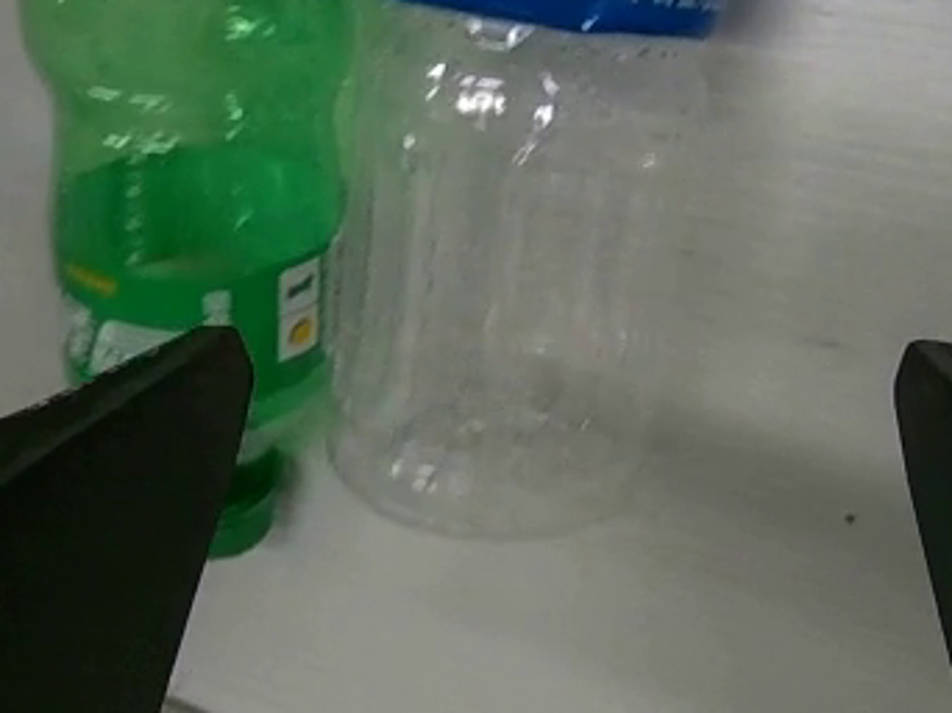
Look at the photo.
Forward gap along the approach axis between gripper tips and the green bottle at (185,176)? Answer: 6.4 cm
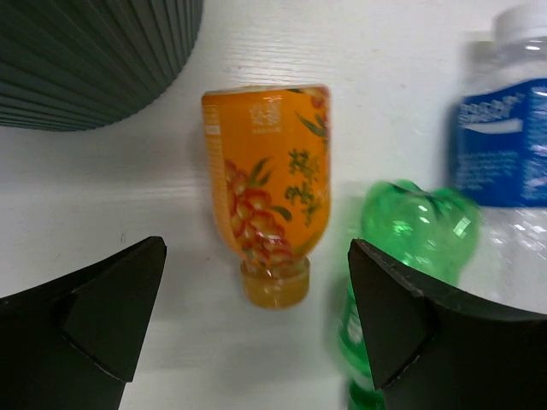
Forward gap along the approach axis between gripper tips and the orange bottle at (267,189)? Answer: 1.9 cm
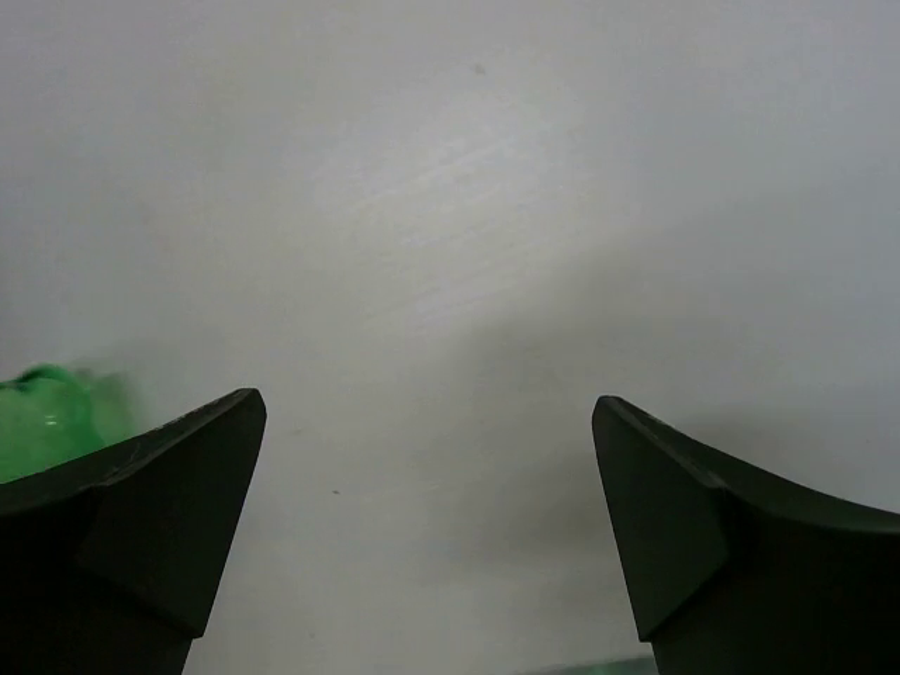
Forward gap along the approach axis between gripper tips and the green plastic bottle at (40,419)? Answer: 6.8 cm
